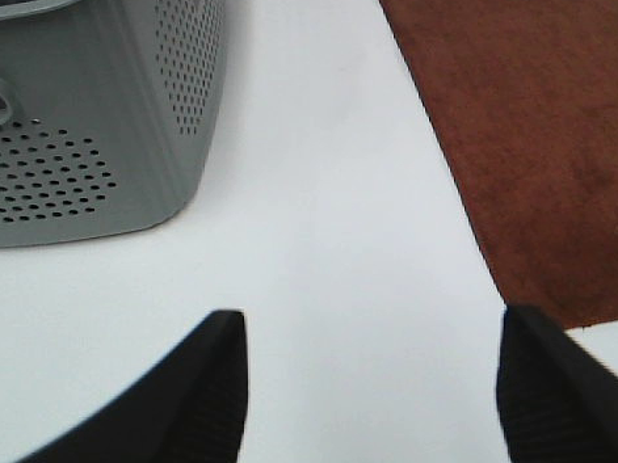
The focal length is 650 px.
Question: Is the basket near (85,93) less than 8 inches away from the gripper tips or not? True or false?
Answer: false

